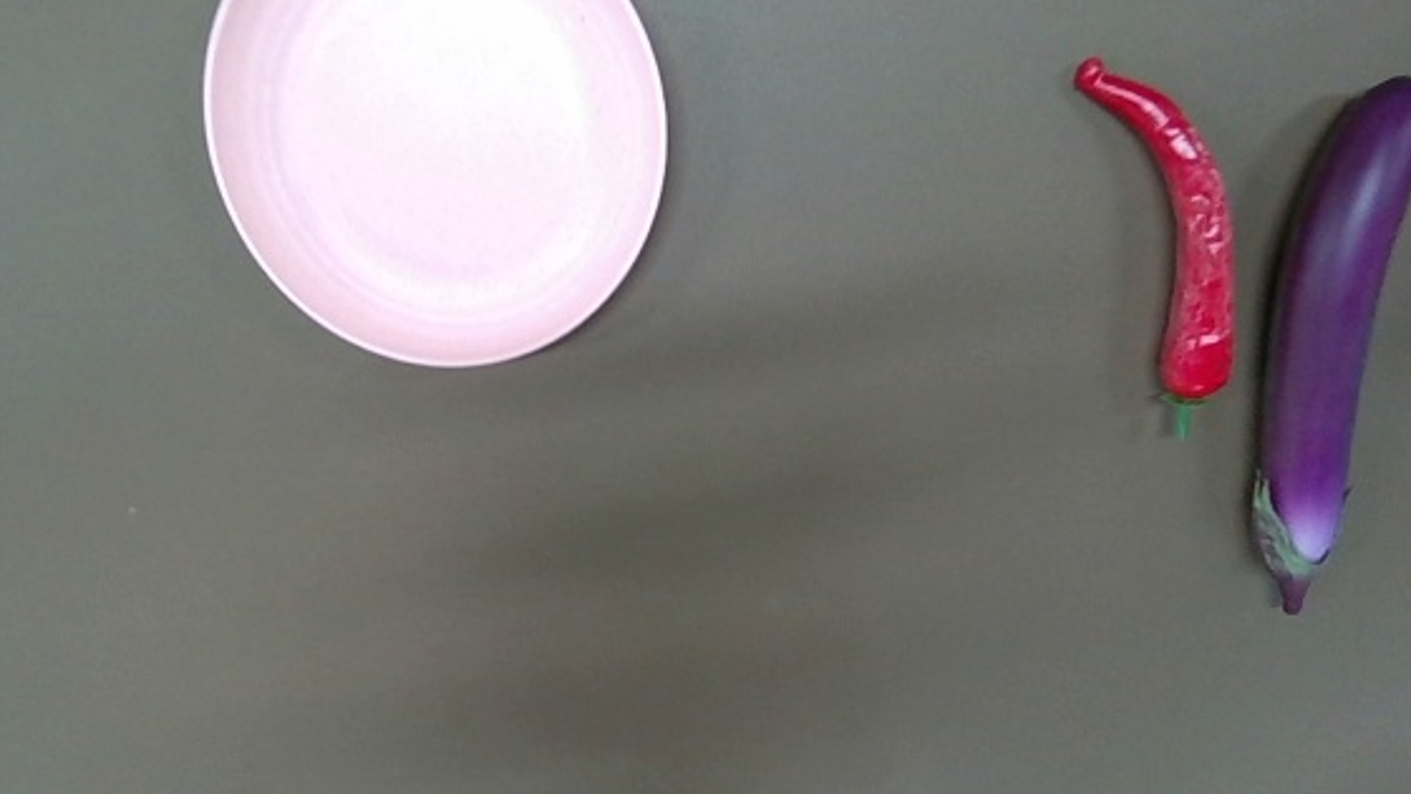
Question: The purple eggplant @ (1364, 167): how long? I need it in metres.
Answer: 0.223

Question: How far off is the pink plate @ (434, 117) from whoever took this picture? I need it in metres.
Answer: 0.430

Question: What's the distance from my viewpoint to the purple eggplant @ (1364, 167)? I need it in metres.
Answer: 0.405

